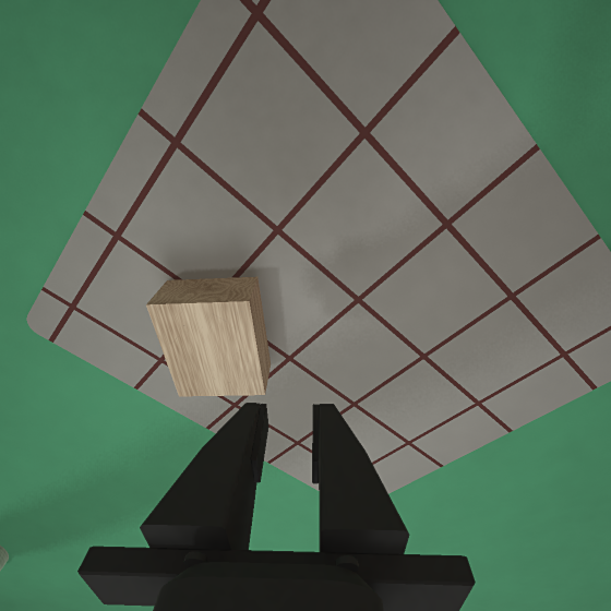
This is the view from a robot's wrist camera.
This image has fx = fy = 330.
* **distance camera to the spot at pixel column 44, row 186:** 0.154 m
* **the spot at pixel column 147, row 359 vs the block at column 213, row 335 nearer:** The block at column 213, row 335
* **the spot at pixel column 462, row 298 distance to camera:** 0.176 m
